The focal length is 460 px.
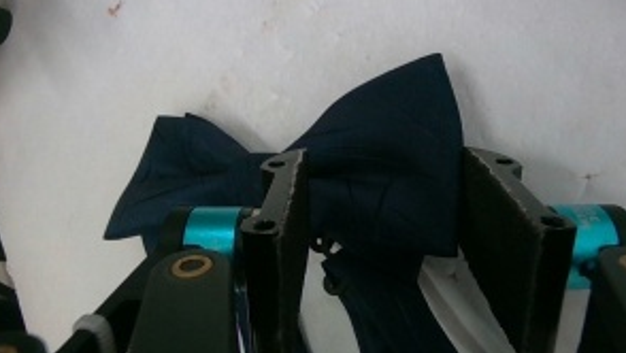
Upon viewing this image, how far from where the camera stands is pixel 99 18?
232 mm

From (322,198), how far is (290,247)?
3.2 cm

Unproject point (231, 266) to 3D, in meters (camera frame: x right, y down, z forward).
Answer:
(-0.011, 0.013, 0.066)

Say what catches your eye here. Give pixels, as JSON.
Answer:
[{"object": "navy bow tie", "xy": [356, 160]}]

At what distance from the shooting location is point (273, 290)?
72mm

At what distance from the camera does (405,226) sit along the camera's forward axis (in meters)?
0.10

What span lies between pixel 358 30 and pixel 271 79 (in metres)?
0.04

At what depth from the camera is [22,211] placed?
253 mm

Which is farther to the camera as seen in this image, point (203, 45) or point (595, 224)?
point (203, 45)

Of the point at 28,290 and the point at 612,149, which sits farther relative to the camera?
the point at 28,290

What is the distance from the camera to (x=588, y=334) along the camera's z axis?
0.217 feet

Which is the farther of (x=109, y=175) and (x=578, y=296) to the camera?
(x=109, y=175)

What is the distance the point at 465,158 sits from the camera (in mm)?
92

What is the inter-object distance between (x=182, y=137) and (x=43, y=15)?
0.17 meters

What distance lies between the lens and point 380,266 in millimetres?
102

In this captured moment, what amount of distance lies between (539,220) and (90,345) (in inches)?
2.57

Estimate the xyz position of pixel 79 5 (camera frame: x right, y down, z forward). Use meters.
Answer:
(-0.121, -0.089, 0.245)

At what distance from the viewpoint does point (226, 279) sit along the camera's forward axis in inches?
2.49
